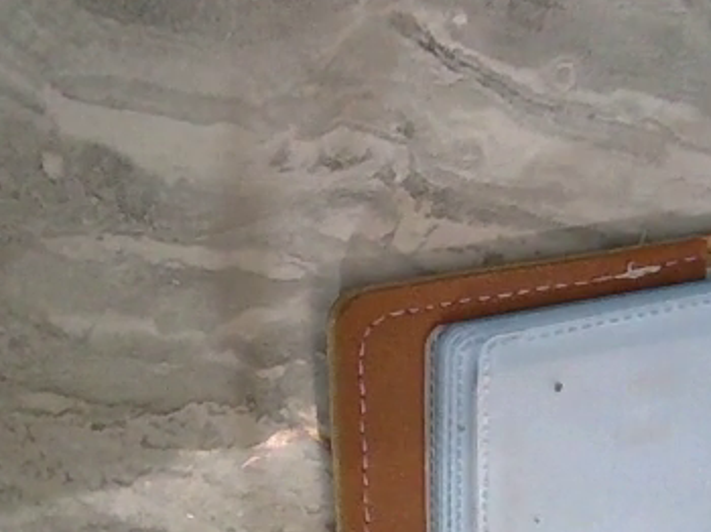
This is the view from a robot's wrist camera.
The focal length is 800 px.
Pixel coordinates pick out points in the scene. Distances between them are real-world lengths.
The direct distance between the spot at [427, 226] and the spot at [55, 177] works out to 4.9 centimeters.
The camera sees the spot at [53, 476] at a depth of 10.2 centimeters.
distance from the spot at [204, 248] to the spot at [244, 411] is roughly 2.4 centimeters
The estimated depth of the spot at [529, 49] from the camera is 10.9 centimeters.
